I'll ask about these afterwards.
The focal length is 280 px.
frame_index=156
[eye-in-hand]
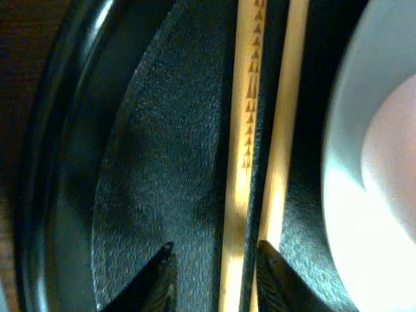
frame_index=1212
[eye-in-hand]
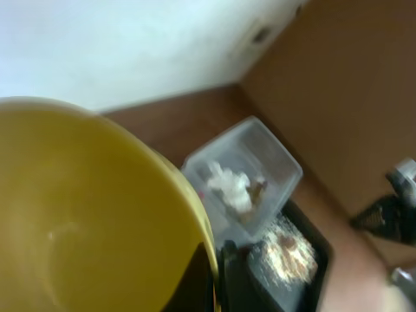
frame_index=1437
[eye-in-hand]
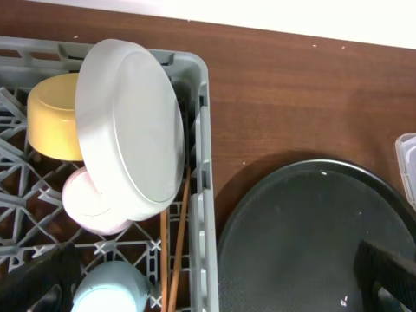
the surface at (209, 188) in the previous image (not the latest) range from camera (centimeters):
60.4
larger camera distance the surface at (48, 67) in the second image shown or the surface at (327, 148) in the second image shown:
surface at (327, 148) in the second image shown
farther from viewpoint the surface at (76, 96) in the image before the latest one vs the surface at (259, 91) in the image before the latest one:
surface at (259, 91) in the image before the latest one
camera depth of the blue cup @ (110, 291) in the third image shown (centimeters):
24.9
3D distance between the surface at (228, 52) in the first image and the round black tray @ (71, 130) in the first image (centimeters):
5.4
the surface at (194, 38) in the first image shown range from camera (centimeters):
9.0
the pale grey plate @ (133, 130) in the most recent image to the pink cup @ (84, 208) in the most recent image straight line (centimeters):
8.8
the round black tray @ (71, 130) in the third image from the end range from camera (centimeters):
8.4
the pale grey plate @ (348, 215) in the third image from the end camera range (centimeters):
9.5
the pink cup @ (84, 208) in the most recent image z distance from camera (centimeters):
26.4
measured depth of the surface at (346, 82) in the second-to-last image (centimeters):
82.4
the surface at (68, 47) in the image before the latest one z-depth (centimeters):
39.4
